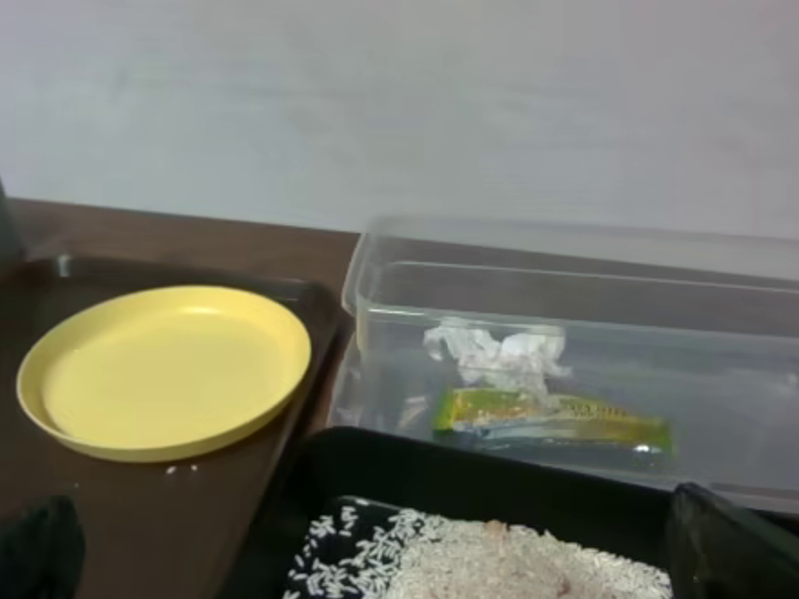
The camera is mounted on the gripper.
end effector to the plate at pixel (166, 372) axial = 27.8 cm
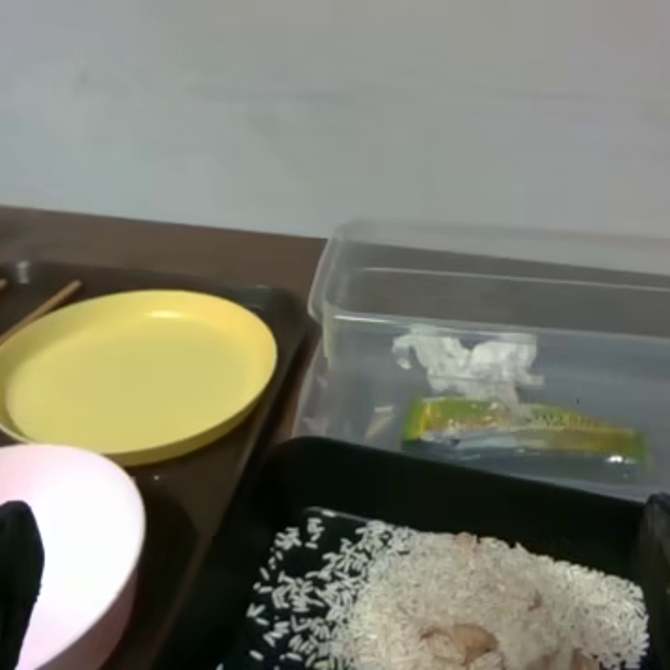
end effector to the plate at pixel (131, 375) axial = 28.4 cm
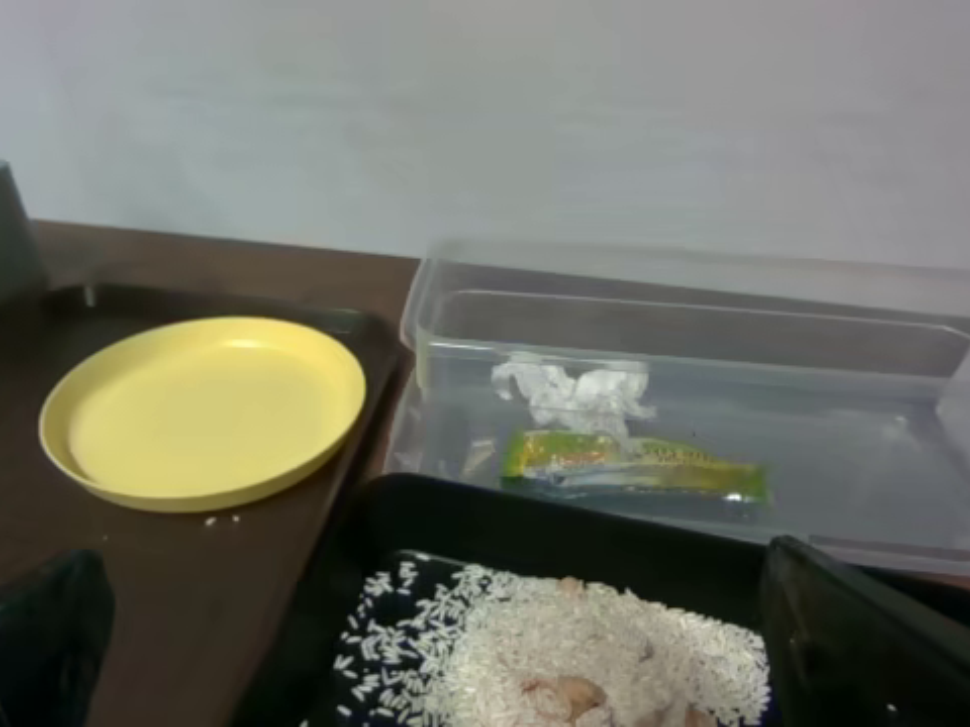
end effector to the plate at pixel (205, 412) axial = 27.7 cm
